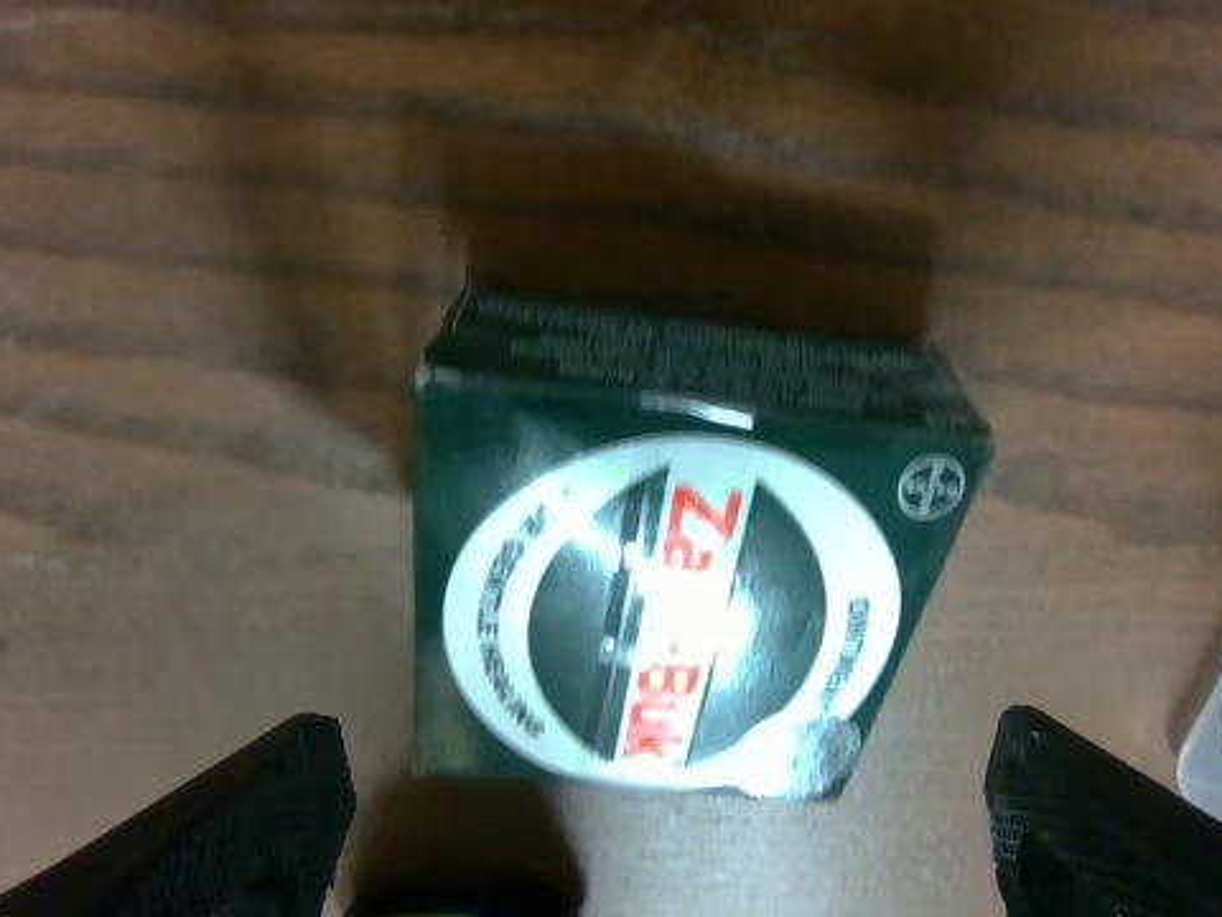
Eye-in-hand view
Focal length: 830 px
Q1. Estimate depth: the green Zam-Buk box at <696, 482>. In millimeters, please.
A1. 90

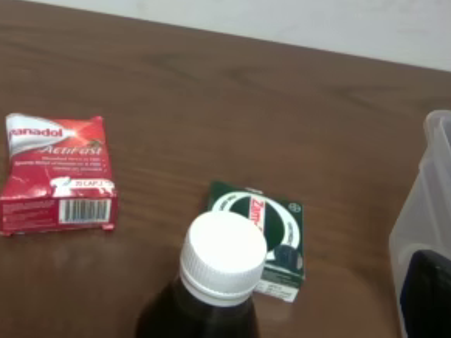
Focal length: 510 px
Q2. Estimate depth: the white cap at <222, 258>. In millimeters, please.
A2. 174

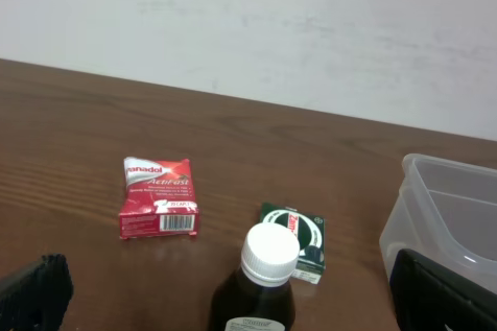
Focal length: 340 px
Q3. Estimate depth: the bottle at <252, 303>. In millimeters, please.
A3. 187

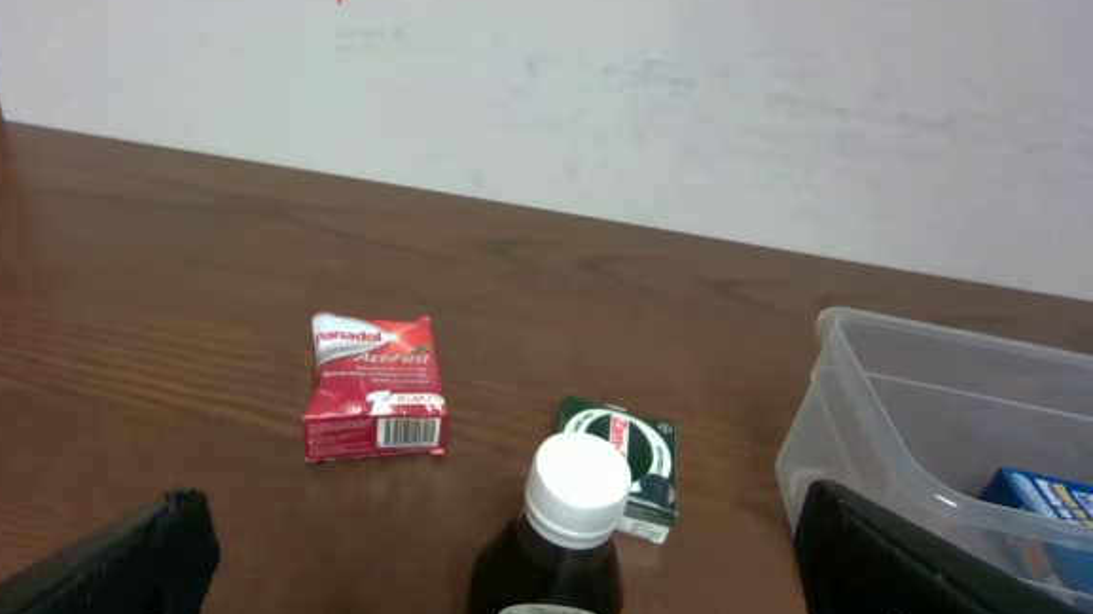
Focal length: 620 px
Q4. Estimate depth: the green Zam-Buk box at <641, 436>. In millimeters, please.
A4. 318

